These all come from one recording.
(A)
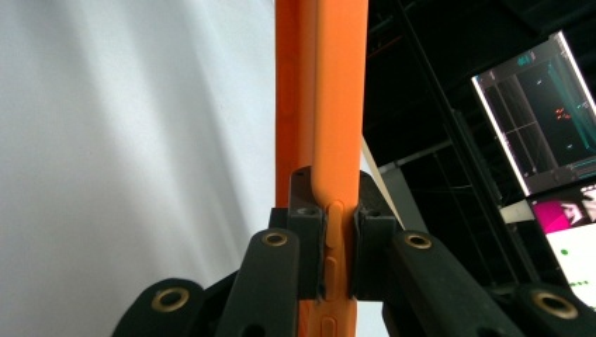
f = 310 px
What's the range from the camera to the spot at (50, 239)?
117 millimeters.
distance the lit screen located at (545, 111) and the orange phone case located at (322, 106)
1508 millimeters.
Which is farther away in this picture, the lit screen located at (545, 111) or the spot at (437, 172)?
The spot at (437, 172).
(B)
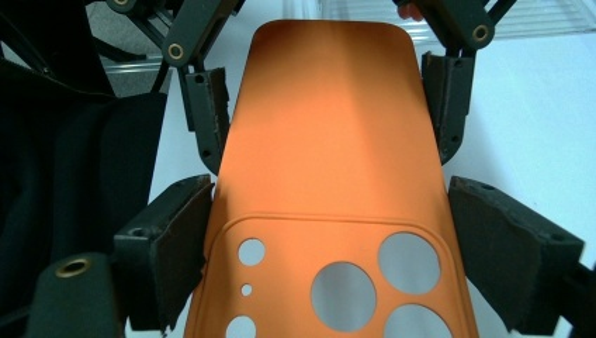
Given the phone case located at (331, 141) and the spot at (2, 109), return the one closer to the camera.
The phone case located at (331, 141).
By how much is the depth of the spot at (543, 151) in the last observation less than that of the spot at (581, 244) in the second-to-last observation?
948 millimeters.
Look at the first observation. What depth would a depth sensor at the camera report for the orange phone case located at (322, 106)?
73 millimeters.
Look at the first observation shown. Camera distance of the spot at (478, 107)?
1342 millimeters.
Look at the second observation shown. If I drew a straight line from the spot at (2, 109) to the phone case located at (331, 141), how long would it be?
333 millimeters.
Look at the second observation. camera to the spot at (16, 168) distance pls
263 millimeters.
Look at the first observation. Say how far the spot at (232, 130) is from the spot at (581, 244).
1519 millimeters.
